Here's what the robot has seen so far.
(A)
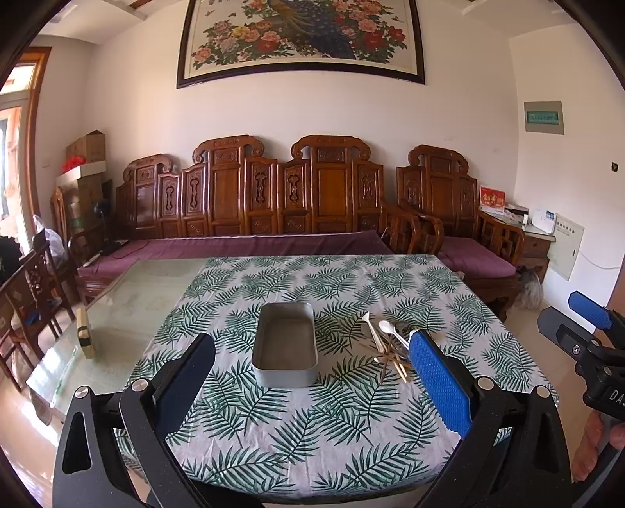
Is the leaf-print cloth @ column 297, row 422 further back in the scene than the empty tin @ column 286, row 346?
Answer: no
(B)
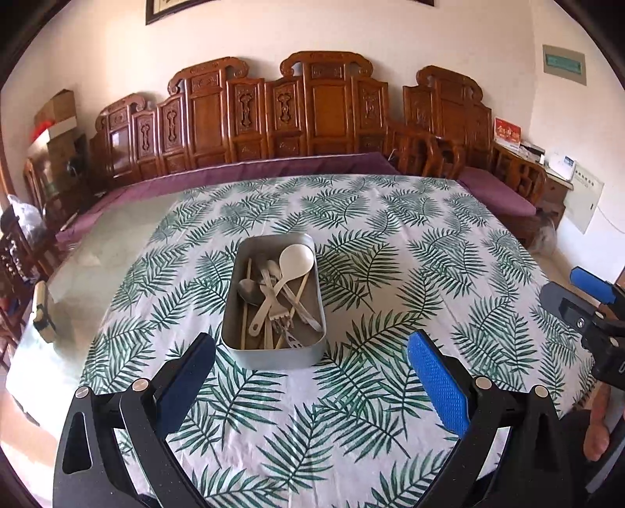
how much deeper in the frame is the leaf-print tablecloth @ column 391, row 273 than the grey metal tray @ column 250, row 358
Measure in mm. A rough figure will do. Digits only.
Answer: 144
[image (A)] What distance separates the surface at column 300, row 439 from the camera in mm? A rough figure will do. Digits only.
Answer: 311
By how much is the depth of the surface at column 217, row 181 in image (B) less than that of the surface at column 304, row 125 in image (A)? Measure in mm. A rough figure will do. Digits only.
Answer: 379
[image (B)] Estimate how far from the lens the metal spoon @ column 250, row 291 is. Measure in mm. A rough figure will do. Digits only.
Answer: 342
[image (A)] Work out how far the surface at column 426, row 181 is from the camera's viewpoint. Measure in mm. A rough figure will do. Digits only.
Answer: 1485
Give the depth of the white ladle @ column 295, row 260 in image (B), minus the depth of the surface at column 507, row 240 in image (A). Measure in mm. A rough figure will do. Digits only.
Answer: -791
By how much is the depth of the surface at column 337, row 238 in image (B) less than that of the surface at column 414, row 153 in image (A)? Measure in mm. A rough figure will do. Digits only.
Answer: 969
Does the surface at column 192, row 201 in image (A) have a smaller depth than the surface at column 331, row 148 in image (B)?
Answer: no
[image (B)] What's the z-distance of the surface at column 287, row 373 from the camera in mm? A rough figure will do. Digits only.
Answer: 274
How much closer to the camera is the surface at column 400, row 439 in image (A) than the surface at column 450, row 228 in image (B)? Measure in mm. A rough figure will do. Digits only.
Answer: 205
